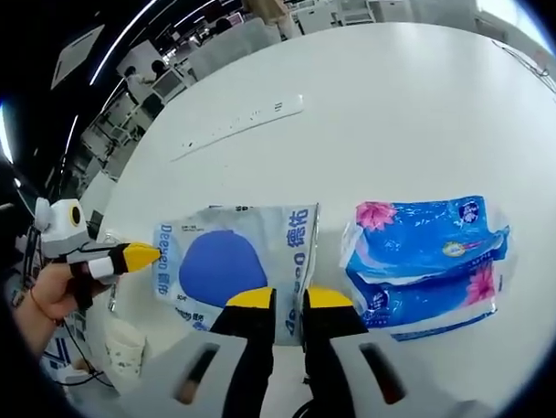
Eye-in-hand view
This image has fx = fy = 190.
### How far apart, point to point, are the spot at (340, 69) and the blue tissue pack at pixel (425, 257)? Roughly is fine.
around 35 centimetres

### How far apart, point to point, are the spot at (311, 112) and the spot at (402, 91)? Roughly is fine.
around 15 centimetres

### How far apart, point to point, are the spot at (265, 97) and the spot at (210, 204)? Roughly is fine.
around 23 centimetres

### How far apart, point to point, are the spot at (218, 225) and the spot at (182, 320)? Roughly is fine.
around 13 centimetres

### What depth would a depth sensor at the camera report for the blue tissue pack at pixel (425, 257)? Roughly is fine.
around 11 centimetres

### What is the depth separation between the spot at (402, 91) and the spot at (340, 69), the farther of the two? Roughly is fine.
around 8 centimetres

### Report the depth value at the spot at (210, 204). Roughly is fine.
around 24 centimetres

